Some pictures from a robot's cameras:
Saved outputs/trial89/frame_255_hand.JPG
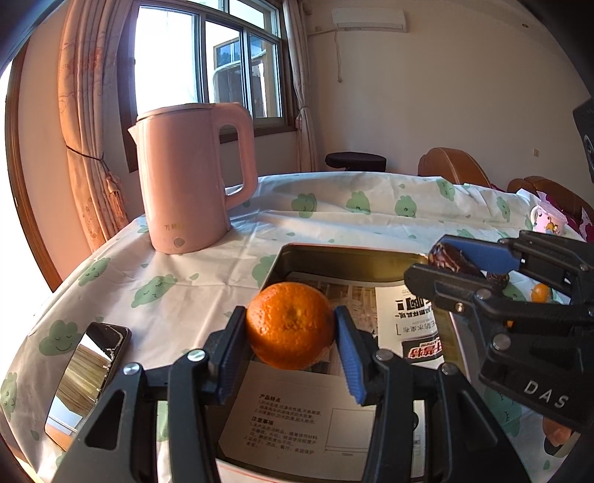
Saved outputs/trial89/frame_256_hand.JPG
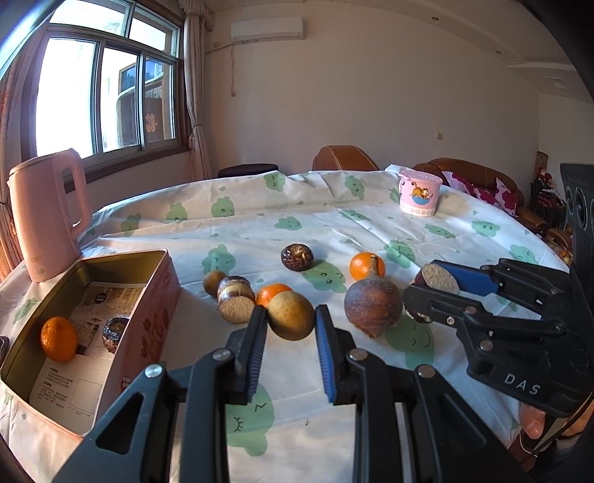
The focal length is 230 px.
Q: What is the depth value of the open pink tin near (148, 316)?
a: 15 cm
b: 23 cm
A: a
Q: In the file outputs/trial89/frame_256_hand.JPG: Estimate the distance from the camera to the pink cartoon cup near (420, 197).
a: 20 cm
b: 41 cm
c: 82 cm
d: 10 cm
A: b
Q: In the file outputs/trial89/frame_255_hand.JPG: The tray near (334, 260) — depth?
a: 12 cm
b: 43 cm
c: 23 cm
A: c
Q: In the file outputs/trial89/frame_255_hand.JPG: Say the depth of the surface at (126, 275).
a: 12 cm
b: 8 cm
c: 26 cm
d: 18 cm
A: c
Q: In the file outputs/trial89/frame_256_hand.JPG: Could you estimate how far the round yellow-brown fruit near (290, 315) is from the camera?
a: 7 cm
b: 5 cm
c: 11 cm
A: c
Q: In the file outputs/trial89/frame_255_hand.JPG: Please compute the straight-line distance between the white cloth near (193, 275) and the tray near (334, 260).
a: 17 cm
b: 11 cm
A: a
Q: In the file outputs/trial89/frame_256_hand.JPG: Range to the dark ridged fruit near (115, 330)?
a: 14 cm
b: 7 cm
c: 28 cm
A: a
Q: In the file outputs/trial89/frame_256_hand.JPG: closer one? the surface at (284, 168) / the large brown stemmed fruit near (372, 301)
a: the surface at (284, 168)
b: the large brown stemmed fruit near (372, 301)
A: b
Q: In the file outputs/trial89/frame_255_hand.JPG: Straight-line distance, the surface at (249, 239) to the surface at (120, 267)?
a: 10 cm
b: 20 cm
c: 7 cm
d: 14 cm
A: b
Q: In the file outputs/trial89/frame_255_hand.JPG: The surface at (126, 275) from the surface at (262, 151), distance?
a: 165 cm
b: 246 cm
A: a
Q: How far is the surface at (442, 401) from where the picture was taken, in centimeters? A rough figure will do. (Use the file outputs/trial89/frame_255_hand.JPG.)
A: 5 cm
